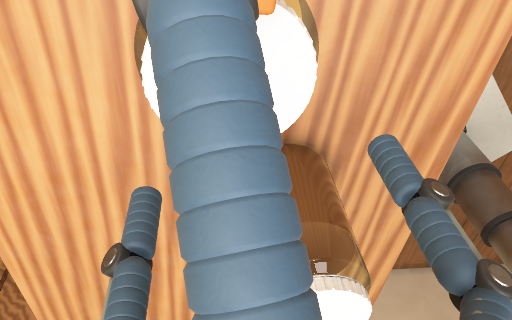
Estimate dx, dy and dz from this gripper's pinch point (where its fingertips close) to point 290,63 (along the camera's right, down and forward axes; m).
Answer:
(0.030, -0.054, 0.123)

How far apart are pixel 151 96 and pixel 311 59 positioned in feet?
0.426

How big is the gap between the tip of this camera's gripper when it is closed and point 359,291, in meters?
0.411

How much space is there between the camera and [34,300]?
94.5 cm

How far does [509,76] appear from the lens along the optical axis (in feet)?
5.280

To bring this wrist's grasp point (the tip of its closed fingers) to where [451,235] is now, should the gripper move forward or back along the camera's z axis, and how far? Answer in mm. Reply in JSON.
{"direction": "back", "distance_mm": 34}

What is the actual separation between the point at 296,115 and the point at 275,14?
0.090 metres

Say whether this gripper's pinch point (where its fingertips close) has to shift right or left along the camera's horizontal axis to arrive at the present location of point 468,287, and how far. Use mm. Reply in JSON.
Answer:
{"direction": "right", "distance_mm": 76}

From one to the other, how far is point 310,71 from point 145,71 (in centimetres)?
12.8

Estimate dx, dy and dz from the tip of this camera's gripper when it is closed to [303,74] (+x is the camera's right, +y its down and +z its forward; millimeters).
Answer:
(41, -47, 130)

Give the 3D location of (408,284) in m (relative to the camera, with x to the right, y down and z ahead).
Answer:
(0.962, 0.785, 2.404)

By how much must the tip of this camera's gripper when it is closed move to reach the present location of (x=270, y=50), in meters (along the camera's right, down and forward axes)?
(0.014, -0.062, 0.114)

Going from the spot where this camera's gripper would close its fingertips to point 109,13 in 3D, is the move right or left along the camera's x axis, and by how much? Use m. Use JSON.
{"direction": "left", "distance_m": 0.199}

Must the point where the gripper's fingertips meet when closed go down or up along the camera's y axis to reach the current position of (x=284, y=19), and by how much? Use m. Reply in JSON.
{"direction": "up", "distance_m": 0.080}

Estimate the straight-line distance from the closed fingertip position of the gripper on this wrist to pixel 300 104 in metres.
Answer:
0.156

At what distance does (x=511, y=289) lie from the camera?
126 mm

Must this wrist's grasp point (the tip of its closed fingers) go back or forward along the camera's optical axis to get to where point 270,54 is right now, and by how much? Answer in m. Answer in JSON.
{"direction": "forward", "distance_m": 0.116}

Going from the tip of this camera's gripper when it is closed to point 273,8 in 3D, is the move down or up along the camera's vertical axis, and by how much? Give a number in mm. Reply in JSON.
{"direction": "up", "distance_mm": 78}

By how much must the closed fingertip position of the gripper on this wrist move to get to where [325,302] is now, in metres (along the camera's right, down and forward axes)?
(0.095, 0.209, 0.328)

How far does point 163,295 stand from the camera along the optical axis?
0.991 m
